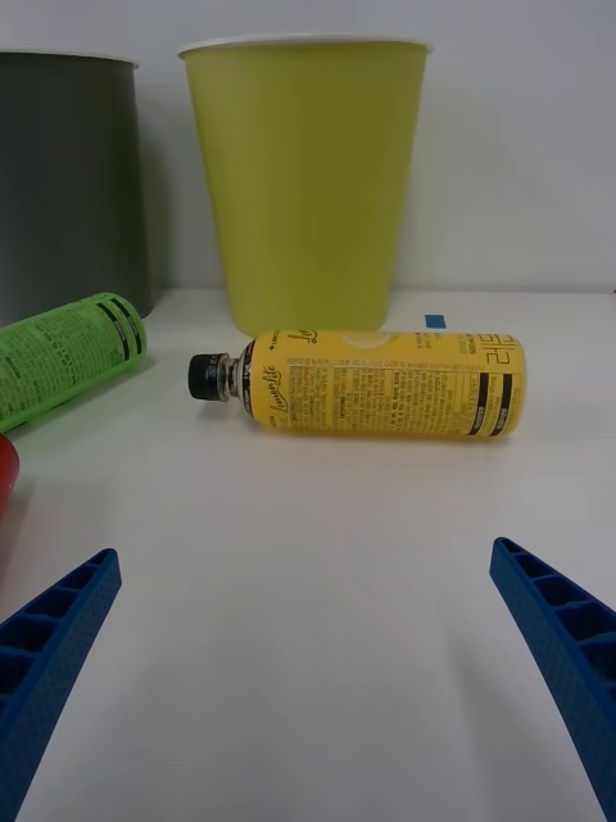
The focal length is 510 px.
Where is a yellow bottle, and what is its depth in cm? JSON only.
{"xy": [377, 383], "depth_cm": 29.5}
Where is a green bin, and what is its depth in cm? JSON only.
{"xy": [307, 194], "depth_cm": 38.8}
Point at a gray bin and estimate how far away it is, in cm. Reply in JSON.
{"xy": [71, 181], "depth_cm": 42.3}
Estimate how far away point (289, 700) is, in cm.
18.2
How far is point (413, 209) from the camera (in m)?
0.56
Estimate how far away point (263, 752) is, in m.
0.17
